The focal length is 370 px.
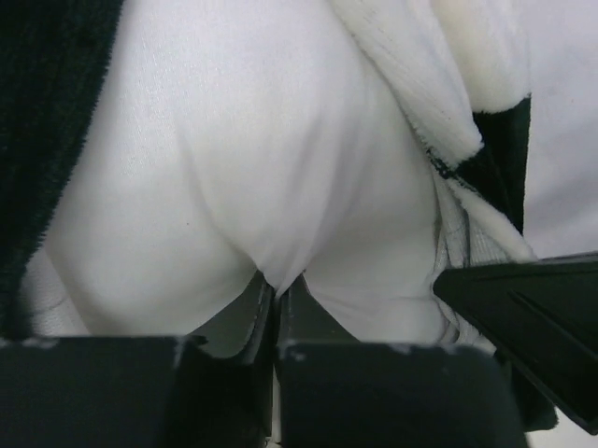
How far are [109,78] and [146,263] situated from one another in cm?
6.6

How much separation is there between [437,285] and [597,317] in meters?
0.061

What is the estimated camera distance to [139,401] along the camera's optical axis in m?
0.030

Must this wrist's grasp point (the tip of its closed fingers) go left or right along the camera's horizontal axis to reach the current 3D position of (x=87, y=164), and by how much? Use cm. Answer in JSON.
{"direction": "left", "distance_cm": 6.9}

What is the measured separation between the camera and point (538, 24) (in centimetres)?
26.7

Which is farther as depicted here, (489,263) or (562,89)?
(562,89)

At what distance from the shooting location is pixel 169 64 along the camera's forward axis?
12.3 centimetres

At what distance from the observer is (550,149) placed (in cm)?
27.5

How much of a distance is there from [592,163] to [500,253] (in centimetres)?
18.2

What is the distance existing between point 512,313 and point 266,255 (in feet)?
0.363

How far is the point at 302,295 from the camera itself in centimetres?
10.5

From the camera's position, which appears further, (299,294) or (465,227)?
(465,227)

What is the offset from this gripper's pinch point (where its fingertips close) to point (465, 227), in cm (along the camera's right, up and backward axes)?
(8.4, 1.8, -2.1)

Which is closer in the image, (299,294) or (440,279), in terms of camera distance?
(299,294)

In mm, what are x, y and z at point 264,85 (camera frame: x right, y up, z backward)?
(-11, 48, -124)

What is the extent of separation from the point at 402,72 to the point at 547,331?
119mm

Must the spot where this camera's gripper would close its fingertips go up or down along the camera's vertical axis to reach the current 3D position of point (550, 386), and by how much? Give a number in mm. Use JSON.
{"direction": "down", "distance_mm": 46}

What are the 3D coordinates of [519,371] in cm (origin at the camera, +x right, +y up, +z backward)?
(9.6, -6.1, -15.6)

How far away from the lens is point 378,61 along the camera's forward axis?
132mm

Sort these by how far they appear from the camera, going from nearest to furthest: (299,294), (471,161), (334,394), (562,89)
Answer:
(334,394) < (299,294) < (471,161) < (562,89)

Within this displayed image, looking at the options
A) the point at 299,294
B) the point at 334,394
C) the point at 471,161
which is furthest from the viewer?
the point at 471,161

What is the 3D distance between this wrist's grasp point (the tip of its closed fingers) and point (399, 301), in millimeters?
72

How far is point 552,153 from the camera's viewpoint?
276 millimetres

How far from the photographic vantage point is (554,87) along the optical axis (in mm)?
271

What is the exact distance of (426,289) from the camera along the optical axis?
18.8cm

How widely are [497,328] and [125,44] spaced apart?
0.611 ft

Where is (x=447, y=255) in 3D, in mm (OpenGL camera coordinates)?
(74, -13, -181)
